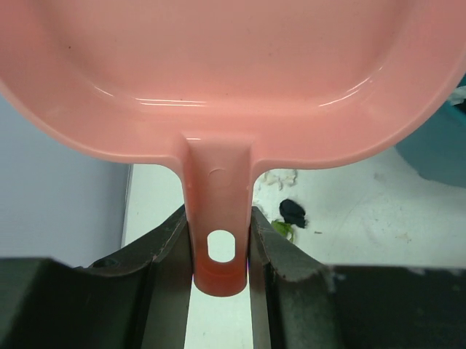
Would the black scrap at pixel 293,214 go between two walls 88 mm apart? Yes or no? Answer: Yes.
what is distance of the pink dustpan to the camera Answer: Roughly 116 mm.
